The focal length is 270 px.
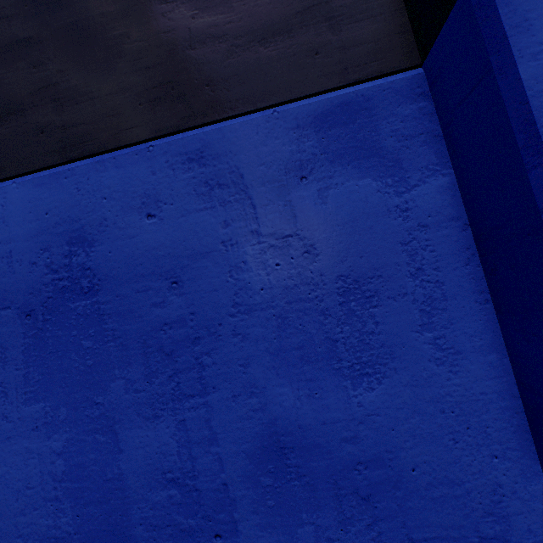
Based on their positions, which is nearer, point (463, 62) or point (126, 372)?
point (463, 62)

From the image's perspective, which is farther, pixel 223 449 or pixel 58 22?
pixel 58 22

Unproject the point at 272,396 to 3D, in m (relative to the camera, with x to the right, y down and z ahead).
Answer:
(0.01, 0.75, 1.63)

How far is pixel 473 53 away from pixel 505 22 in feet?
0.44

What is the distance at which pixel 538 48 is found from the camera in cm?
115

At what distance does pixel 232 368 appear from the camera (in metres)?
1.67

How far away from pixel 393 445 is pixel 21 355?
242 centimetres

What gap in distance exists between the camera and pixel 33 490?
173cm

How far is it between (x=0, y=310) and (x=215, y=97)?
6.78ft

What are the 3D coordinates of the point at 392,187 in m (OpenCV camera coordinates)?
(0.74, -0.51, 1.66)

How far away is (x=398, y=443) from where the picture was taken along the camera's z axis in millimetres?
1532

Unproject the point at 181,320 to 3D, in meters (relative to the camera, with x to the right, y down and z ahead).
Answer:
(-0.57, 0.31, 1.73)

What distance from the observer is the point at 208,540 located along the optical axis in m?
1.60

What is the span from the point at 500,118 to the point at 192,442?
2344 millimetres

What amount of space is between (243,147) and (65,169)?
127 cm

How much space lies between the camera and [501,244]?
1387mm

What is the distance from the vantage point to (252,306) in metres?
1.68

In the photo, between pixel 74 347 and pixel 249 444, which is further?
pixel 74 347

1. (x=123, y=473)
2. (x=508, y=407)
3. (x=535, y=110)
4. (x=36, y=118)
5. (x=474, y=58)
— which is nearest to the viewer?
(x=535, y=110)

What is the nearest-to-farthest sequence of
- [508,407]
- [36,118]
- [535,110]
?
1. [535,110]
2. [508,407]
3. [36,118]

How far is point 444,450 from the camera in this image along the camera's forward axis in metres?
1.50

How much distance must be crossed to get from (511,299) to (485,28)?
128cm

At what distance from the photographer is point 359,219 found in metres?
1.66
